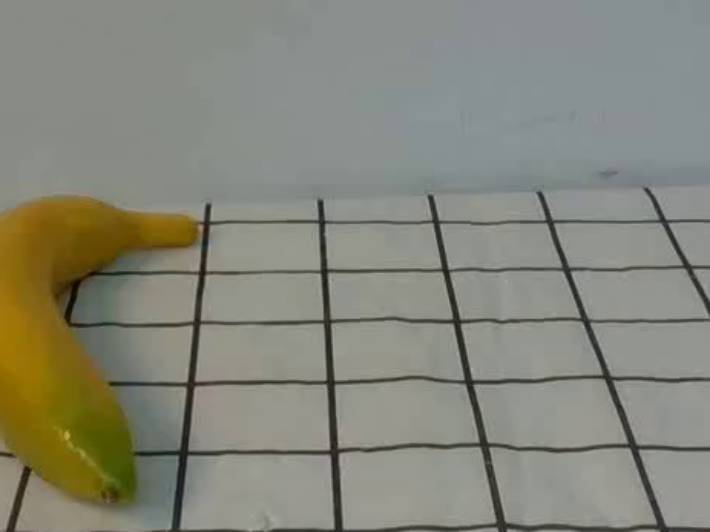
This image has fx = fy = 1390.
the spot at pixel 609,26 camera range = 58cm.
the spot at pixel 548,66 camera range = 59cm.
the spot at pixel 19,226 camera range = 50cm.
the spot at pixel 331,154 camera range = 60cm.
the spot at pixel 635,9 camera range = 58cm.
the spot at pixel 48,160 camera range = 59cm.
